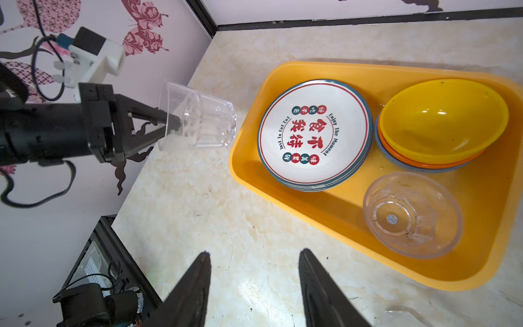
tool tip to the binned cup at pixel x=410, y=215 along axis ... 0.134 m.
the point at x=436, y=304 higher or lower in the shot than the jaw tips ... Lower.
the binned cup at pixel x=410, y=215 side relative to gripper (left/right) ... Right.
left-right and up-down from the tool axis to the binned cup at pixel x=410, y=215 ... Right by 0.226 m and down by 0.103 m.
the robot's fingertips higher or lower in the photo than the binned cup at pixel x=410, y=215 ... Lower.
